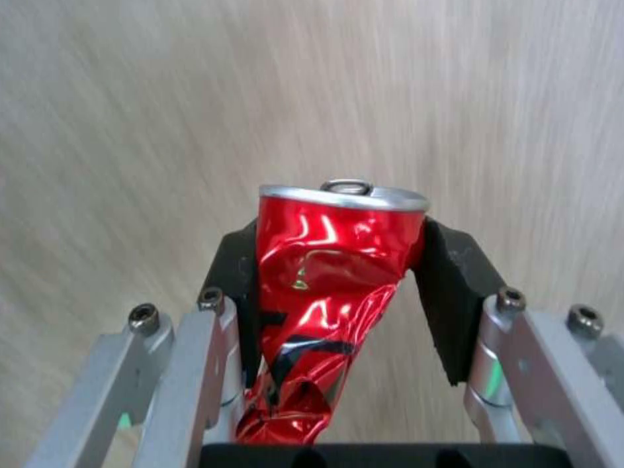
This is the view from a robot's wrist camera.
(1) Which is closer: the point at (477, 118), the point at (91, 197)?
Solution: point at (477, 118)
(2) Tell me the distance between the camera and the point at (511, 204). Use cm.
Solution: 15.6
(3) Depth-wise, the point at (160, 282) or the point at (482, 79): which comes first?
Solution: point at (482, 79)
